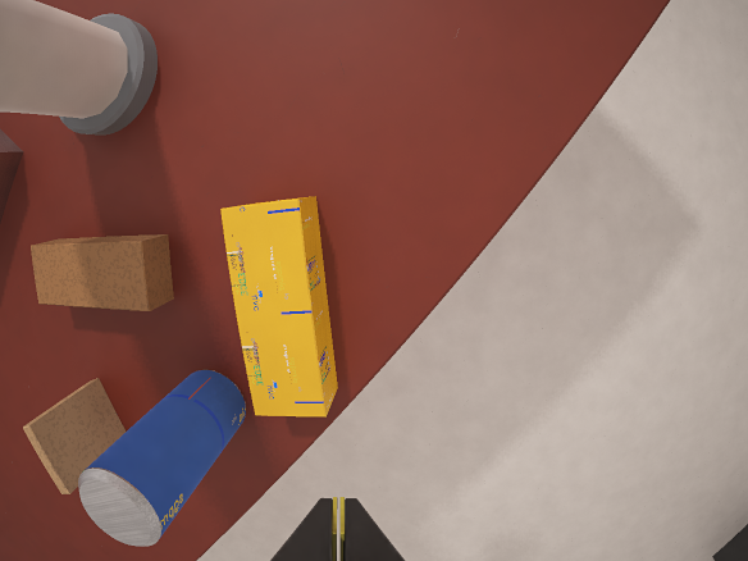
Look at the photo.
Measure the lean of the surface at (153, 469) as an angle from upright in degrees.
0 deg
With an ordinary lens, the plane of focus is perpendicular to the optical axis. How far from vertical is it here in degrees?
76 deg
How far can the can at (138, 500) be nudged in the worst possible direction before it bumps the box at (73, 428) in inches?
3 in
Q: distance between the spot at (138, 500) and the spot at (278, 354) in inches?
4 in
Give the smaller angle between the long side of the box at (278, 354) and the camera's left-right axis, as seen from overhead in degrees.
85 deg
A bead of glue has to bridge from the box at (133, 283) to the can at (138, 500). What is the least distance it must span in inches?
2 in
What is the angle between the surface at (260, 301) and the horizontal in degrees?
0 deg
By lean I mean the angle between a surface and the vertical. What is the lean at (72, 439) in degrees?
0 deg
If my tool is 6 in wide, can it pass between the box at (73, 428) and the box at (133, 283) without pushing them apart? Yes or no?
no
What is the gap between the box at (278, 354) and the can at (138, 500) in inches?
1 in
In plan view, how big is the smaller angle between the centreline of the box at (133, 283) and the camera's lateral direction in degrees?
0 deg
